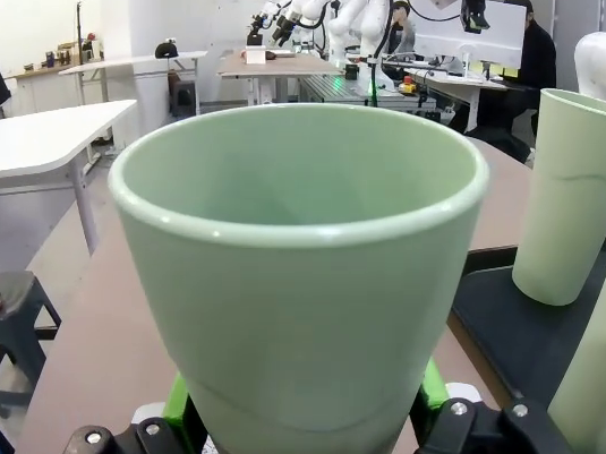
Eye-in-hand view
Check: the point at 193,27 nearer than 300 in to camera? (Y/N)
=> Y
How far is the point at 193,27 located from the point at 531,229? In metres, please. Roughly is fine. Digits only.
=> 5.05
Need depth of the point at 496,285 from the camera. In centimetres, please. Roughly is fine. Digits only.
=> 31
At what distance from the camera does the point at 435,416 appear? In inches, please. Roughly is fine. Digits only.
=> 4
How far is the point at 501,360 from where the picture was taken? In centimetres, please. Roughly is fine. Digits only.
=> 24
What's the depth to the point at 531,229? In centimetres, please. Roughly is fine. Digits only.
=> 28
